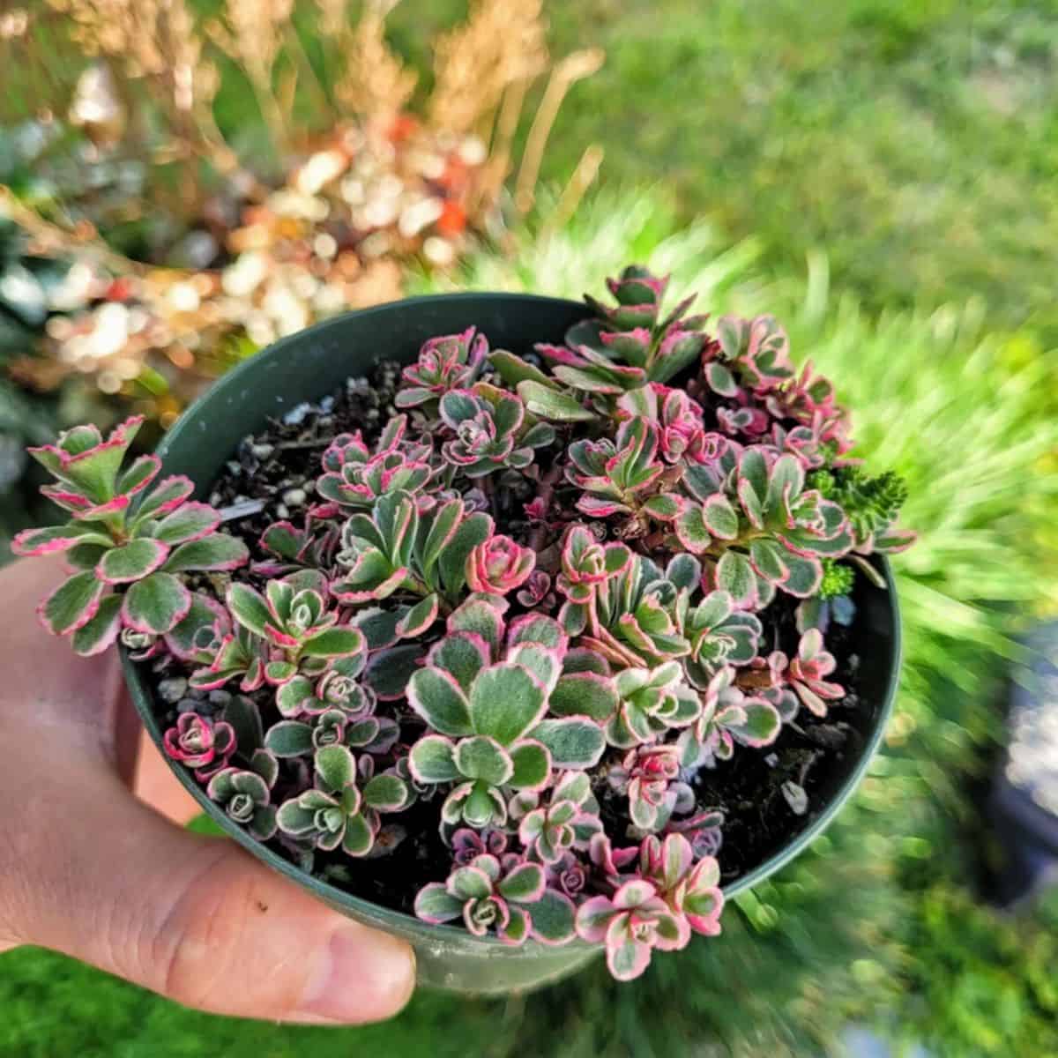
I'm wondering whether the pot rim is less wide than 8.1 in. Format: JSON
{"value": true}
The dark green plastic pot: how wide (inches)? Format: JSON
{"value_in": 4.6}
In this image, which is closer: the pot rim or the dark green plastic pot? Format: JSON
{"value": "pot rim"}
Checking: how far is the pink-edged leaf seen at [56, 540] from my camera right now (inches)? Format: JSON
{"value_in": 7.8}
